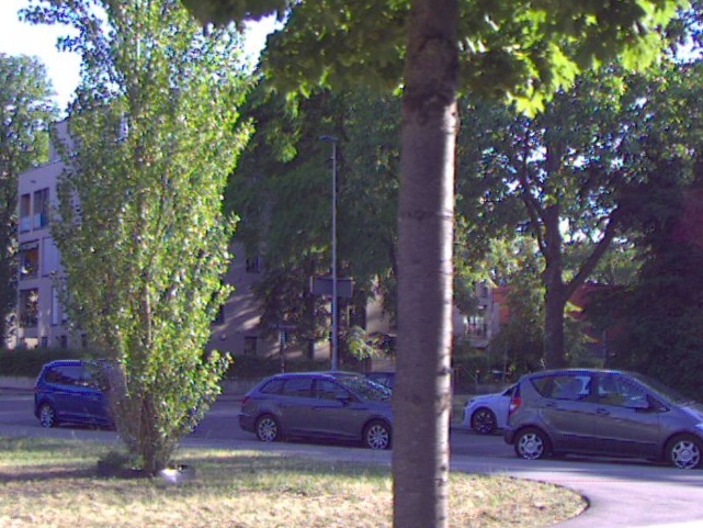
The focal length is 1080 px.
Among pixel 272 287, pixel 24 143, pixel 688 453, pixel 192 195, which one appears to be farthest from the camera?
pixel 24 143

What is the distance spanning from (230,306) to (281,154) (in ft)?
72.0

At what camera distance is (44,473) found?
11.1 metres

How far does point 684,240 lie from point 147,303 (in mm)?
21649

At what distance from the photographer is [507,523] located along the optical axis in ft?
32.4

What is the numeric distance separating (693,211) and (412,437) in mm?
27413

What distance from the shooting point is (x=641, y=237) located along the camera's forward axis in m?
31.0

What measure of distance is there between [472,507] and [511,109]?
5757 millimetres

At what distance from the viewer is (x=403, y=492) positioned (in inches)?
168

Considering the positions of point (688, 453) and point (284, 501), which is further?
point (688, 453)

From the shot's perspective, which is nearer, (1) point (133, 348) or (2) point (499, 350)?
(1) point (133, 348)

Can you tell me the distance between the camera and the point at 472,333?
76950mm

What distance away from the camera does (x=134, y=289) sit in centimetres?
1185

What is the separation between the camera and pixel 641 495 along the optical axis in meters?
11.8

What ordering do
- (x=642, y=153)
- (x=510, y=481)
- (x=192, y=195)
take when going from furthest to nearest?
(x=642, y=153) > (x=510, y=481) > (x=192, y=195)

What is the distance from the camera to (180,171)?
1218 centimetres

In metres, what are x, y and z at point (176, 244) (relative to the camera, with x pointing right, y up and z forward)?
(-1.87, 0.20, 11.43)

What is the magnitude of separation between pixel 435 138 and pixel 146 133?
764 cm

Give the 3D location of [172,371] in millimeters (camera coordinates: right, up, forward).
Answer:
(-2013, -1154, 11943)

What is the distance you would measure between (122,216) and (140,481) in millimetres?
2789

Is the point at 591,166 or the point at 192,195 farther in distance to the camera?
the point at 591,166

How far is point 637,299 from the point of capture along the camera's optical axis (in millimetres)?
31439

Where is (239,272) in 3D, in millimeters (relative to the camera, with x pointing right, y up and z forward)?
(-6321, -484, 59964)
